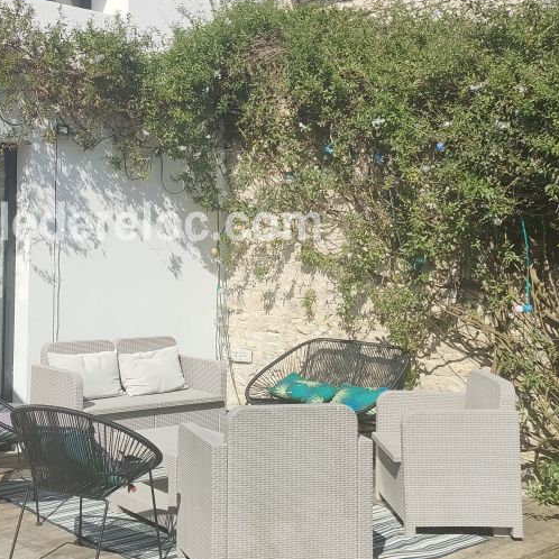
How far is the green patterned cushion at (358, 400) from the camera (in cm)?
594.1
